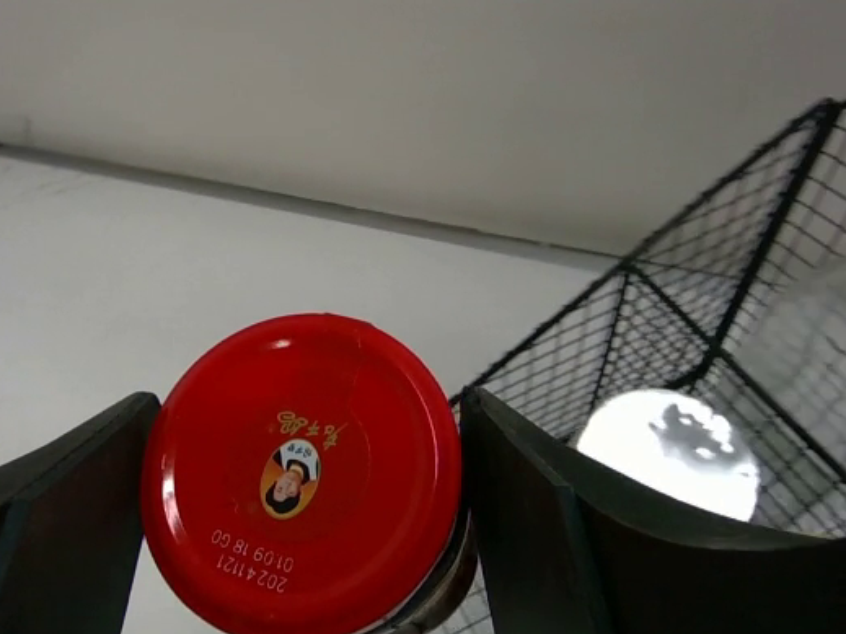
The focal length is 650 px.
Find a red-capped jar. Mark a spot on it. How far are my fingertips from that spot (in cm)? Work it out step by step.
Where the fingertips would meet: pixel (311, 404), depth ≈ 14.9 cm
Red-capped jar: pixel (307, 519), depth ≈ 11.4 cm
Ahead = object depth - fingertip depth = 11.4 - 14.9 = -3.5 cm
Right of the fingertips ≈ 0.0 cm
Down from the fingertips ≈ 1.6 cm
Total distance = √(ahead² + right² + down²) = √((-3.5)² + 0.0² + 1.6²) = 3.8 cm
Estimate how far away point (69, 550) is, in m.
0.097
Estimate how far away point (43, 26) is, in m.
0.575
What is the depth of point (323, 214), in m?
0.587
